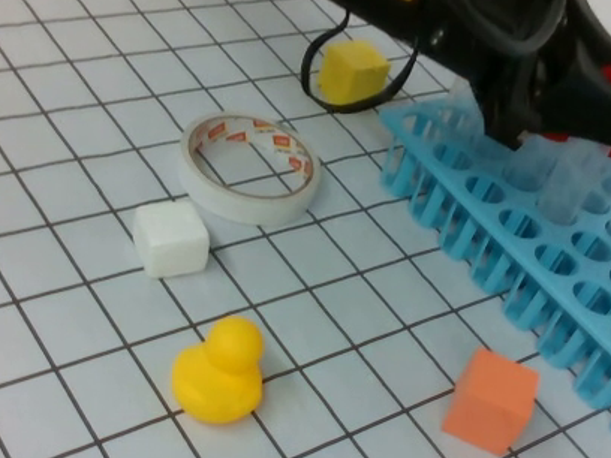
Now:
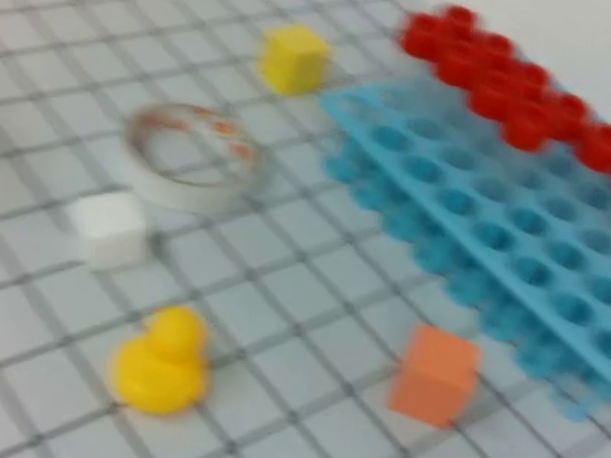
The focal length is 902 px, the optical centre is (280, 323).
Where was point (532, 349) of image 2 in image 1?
[591, 378]
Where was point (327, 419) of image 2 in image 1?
[381, 437]
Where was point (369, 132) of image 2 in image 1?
[429, 149]
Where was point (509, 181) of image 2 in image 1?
[572, 205]
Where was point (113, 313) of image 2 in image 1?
[173, 320]
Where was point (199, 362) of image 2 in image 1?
[257, 374]
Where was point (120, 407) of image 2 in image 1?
[177, 414]
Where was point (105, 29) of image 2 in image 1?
[167, 39]
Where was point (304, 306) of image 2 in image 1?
[361, 320]
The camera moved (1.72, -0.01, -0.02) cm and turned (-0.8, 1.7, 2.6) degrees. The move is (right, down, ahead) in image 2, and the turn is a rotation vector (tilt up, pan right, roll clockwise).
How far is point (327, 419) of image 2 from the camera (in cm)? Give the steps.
Match in image 1: (381, 437)
Lens distortion: small
Without the rotation = (381, 437) rotated by (0.8, -1.7, -2.6) degrees = (359, 420)
Shift in x = 359 - 327 = 32 px
Pixels from centre = 359 - 280 = 79 px
Depth = (focal length * move right - pixels from centre * move ahead) / shift = (902 * 1.72 - 79 * (-0.02)) / 32 = (1551.44 - (-1.58)) / 32 = 1553.02 / 32 = 48.5 cm
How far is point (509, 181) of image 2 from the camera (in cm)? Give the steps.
Match in image 1: (572, 205)
Lens distortion: small
Without the rotation = (572, 205) rotated by (0.8, -1.7, -2.6) degrees = (537, 181)
Shift in x = 537 - 509 = 28 px
Pixels from centre = 537 - 280 = 257 px
Depth = (focal length * move right - pixels from centre * move ahead) / shift = (902 * 1.72 - 257 * (-0.02)) / 28 = (1551.44 - (-5.14)) / 28 = 1556.58 / 28 = 55.6 cm
